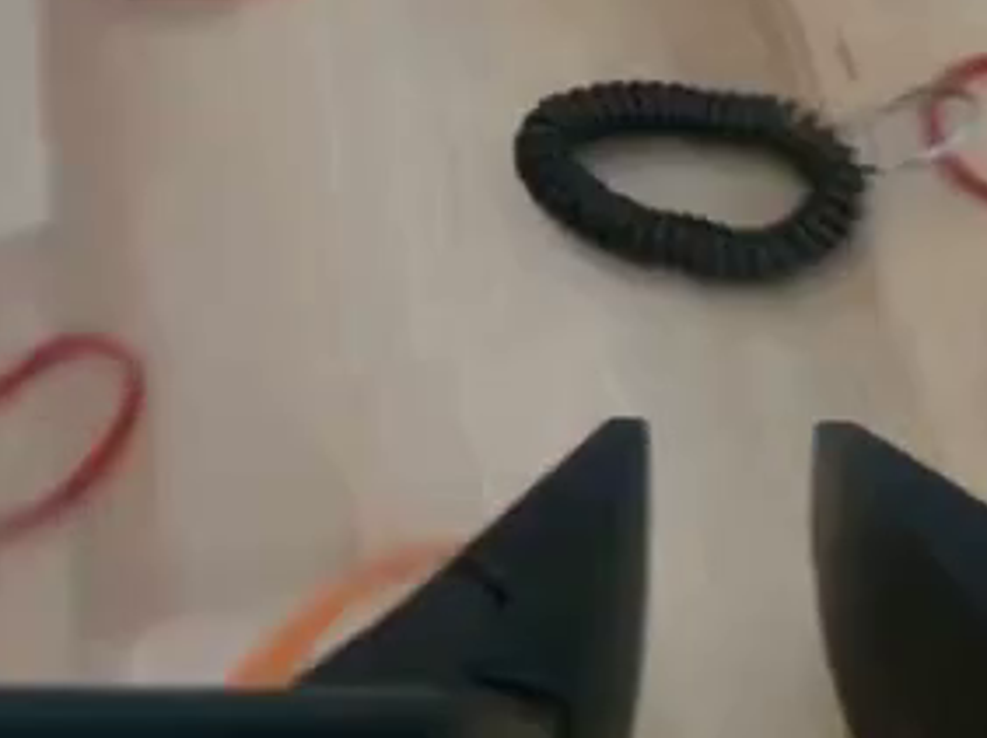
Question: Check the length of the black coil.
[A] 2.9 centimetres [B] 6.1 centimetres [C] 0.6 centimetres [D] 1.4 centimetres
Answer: [B] 6.1 centimetres

